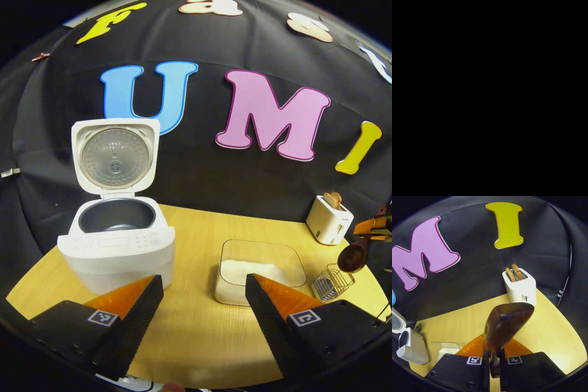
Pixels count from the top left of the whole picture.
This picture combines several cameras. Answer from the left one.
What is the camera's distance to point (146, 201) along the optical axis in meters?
0.496

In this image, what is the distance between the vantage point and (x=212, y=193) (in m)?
0.674

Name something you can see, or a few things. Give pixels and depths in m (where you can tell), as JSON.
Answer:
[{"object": "rice cooker", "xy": [117, 248], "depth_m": 0.252}, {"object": "clear rice container", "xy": [259, 266]}, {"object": "wire chopstick holder", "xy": [331, 280]}]

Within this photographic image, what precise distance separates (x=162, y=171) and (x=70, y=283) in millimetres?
520

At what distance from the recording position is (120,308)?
80 mm

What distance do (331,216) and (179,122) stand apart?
26.20 inches

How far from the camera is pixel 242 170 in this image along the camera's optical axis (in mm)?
594

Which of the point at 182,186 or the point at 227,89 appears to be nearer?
the point at 227,89

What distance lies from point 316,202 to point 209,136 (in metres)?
0.549

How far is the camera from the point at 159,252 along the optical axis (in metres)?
0.274

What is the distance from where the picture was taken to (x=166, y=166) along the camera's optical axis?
2.017 feet

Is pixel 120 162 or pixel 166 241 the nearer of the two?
pixel 166 241

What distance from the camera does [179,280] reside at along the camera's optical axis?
0.401 metres

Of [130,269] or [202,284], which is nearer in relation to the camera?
[130,269]

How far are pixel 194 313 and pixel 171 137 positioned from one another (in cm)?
57.0

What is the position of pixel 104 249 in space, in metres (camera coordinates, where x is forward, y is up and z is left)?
(0.243, -0.097, 0.149)

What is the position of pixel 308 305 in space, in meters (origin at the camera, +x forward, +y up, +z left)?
(0.072, -0.079, -0.071)

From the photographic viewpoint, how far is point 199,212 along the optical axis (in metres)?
0.740
